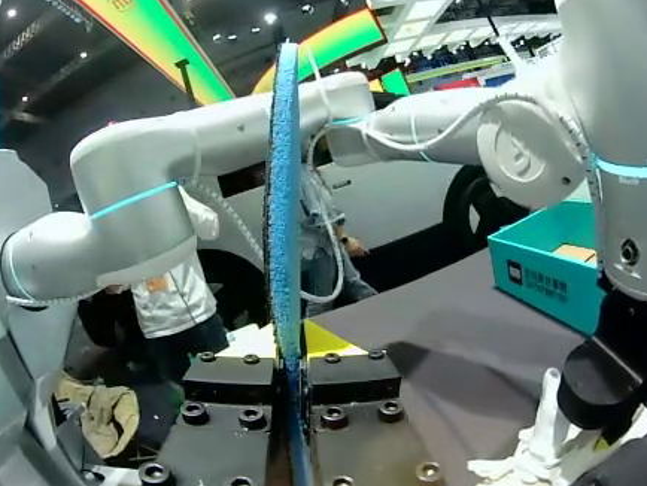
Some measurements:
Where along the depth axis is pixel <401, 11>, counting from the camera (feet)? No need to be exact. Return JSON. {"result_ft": 18}
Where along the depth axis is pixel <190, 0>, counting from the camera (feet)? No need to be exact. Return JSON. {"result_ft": 14}
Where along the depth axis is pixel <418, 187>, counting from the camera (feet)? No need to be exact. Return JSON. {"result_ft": 9}
